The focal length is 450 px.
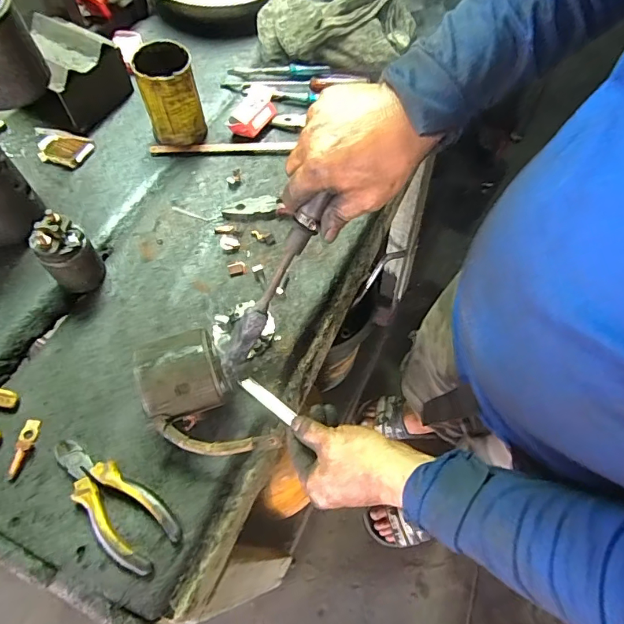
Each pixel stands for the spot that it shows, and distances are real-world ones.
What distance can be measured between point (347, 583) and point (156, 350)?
3.089 ft

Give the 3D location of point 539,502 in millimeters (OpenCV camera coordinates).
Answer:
(165, 138, 323)

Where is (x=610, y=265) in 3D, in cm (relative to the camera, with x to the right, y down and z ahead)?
(16.7, -2.6, 24.5)

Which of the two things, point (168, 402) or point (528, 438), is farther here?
point (168, 402)

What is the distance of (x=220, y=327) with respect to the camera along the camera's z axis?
532mm

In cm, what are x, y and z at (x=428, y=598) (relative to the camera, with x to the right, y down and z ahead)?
(28.3, 69.3, 109.2)

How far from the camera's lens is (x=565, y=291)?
0.863ft

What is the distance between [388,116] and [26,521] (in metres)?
0.484

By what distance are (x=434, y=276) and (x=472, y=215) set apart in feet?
0.849

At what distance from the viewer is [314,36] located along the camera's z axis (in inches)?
26.64

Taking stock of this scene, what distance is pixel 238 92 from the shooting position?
0.718 metres

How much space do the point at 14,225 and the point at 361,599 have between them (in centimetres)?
107.2

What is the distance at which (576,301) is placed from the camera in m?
0.257

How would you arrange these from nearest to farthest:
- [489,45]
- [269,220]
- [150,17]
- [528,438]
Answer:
[489,45]
[528,438]
[269,220]
[150,17]

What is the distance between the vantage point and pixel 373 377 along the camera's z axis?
134.3cm

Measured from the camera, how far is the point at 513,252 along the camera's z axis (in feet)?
0.979

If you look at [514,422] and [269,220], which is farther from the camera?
[269,220]

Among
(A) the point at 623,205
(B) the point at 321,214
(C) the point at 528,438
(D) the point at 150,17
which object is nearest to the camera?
(A) the point at 623,205

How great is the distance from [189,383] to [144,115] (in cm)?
47.0

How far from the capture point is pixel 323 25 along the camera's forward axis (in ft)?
2.193

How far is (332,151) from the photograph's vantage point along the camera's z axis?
1.111 feet

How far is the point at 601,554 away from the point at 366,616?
3.234 ft

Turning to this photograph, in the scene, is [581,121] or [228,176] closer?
[581,121]
